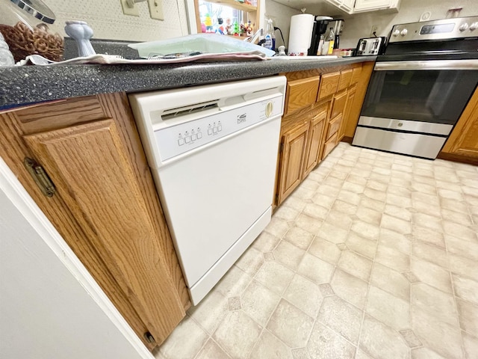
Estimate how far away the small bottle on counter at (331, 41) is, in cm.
186.0
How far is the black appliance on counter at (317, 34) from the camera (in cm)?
174.9
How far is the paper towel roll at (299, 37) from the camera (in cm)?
155.5
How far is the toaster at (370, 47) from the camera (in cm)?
179.3
